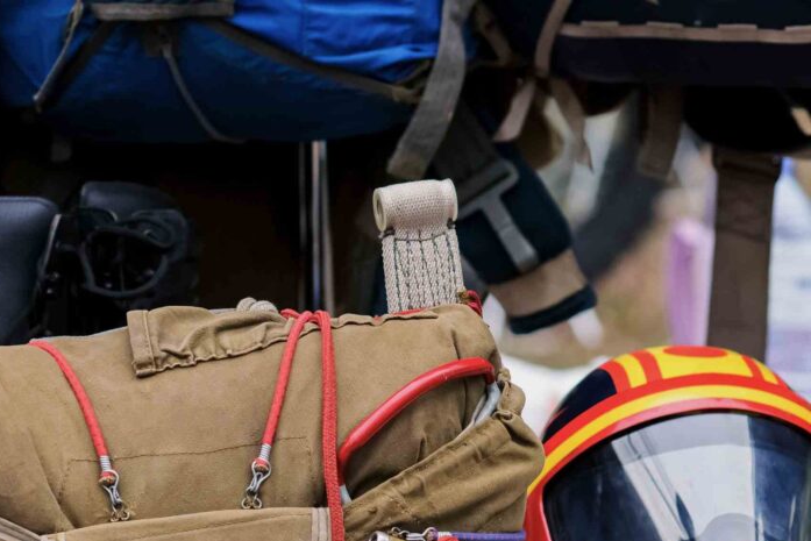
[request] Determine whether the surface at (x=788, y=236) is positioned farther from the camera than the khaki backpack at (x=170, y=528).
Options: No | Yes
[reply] Yes
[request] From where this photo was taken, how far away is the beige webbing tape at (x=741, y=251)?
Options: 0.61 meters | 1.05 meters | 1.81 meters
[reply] 1.81 meters
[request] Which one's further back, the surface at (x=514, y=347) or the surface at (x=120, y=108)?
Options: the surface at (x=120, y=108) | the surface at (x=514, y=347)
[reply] the surface at (x=514, y=347)
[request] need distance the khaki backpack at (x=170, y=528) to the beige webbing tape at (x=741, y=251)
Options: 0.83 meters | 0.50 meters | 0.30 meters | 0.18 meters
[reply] 0.83 meters
